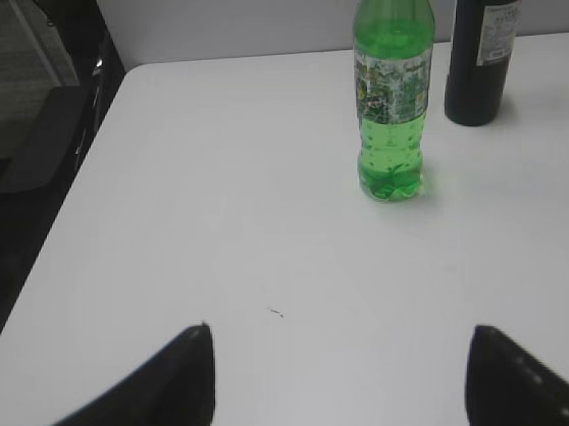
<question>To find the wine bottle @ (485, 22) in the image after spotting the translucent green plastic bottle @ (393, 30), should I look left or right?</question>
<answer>Right</answer>
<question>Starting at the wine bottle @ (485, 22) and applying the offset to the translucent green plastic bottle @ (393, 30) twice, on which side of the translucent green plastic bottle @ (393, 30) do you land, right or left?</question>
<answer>Left</answer>
